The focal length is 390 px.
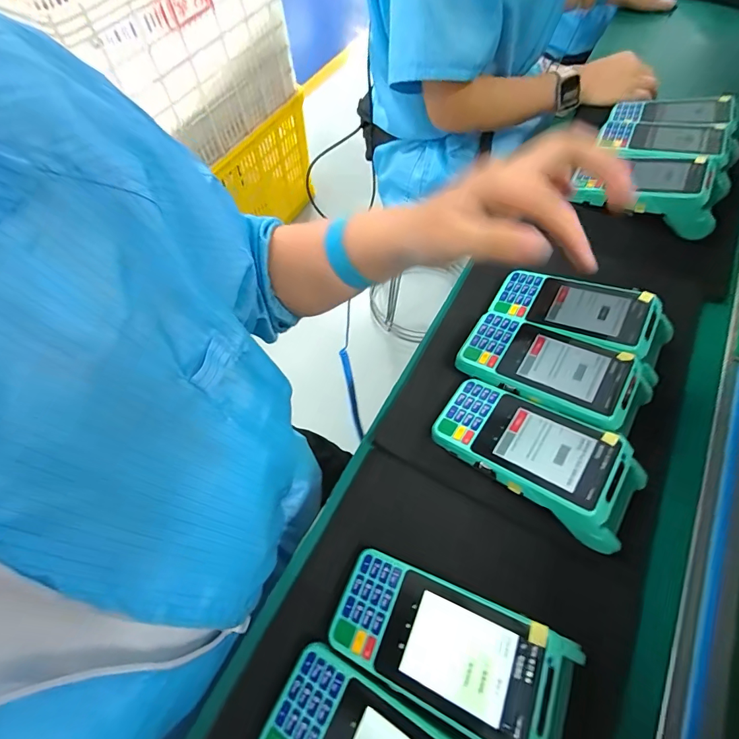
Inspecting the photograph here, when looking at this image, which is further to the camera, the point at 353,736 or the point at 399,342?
the point at 399,342

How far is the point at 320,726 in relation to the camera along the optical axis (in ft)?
0.84

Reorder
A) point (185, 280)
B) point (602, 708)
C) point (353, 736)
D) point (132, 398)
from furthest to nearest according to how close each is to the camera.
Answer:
1. point (602, 708)
2. point (353, 736)
3. point (185, 280)
4. point (132, 398)

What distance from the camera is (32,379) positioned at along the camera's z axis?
0.15 meters

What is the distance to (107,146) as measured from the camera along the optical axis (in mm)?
167

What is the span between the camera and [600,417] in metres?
0.32

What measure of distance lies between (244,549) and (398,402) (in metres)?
0.21

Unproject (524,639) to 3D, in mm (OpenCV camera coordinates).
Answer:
(102, 177, 256)

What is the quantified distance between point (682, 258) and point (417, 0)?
0.47 meters

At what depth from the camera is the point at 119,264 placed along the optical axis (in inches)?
6.84

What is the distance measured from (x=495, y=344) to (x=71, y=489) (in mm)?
340

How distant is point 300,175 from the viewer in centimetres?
154.9

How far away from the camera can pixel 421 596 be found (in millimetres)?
286

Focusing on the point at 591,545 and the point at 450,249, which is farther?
the point at 591,545

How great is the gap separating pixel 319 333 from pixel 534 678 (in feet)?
3.22

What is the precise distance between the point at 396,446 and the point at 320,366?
0.77 meters

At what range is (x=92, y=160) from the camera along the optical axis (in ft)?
0.53

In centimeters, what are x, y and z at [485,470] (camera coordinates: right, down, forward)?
(10.1, 8.8, 33.9)

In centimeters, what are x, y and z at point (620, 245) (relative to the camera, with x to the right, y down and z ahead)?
(33.4, -16.6, 51.9)

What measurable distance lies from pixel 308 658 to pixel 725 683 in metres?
0.39

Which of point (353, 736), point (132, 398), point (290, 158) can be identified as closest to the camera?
point (132, 398)

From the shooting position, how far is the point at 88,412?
6.32 inches

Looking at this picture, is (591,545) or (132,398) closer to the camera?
(132,398)
